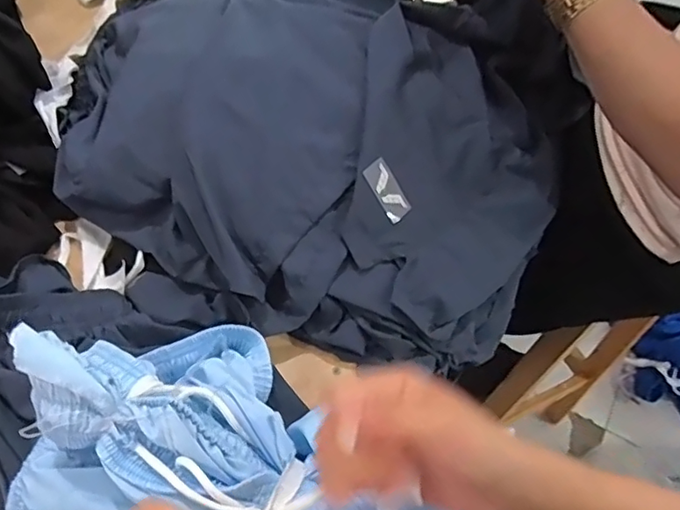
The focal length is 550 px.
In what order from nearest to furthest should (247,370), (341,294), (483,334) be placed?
1. (247,370)
2. (341,294)
3. (483,334)

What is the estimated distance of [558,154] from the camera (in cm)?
64.1

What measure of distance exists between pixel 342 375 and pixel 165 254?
0.671 feet

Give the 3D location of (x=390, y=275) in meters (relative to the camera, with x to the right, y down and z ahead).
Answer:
(0.044, 0.020, 0.514)

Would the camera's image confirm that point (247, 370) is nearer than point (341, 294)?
Yes

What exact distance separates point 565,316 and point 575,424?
79.3cm

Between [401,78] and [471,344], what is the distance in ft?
0.86

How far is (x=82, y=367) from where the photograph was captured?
0.30 meters

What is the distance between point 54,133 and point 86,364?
35.2 cm

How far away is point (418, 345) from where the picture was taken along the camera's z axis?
516 millimetres

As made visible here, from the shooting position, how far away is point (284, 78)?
516 millimetres

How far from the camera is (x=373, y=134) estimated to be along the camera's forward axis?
526 mm

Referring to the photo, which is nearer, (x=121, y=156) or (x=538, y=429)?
(x=121, y=156)

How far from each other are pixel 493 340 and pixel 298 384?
20.3 cm

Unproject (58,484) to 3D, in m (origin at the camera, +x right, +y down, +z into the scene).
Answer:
(-0.182, 0.148, 0.322)

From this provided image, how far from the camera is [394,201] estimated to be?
52.0 cm

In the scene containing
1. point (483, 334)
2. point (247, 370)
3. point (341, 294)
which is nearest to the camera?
point (247, 370)

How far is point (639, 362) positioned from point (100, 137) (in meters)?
1.33

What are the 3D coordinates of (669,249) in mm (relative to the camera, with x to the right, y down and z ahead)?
(319, -2, 597)

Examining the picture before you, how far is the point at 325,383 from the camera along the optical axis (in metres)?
0.51

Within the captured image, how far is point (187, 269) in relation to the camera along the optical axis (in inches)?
20.07

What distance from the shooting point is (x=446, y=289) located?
522mm

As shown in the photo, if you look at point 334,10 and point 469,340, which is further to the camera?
point 334,10
